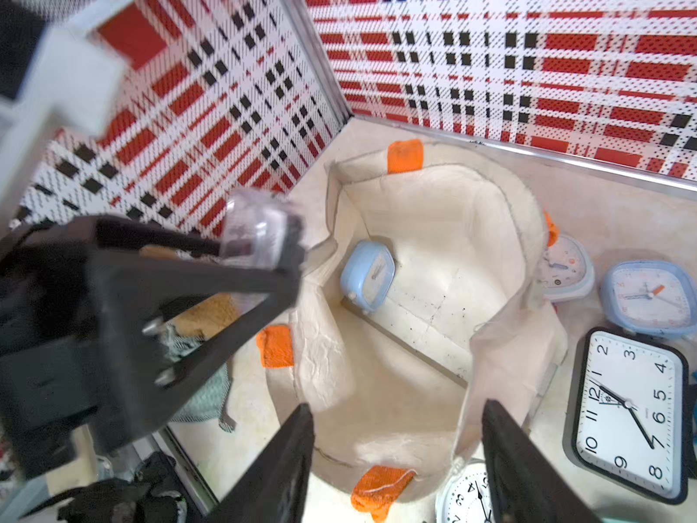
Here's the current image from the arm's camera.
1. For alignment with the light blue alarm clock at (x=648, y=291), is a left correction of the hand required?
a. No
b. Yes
a. No
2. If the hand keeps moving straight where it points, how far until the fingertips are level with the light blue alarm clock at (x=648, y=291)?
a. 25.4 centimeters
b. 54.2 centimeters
a. 25.4 centimeters
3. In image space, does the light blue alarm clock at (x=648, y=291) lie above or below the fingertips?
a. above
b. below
a. above
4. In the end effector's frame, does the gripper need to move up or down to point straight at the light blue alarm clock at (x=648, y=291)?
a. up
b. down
b. down
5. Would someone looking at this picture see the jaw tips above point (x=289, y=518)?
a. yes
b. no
a. yes
